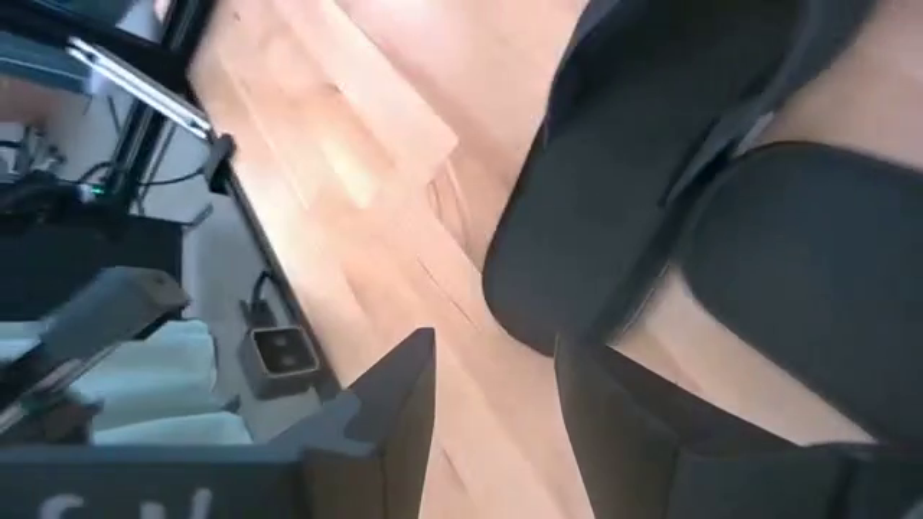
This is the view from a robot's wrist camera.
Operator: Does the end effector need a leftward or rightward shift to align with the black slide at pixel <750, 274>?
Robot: right
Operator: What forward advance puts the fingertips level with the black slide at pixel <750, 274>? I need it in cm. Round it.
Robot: 8 centimetres
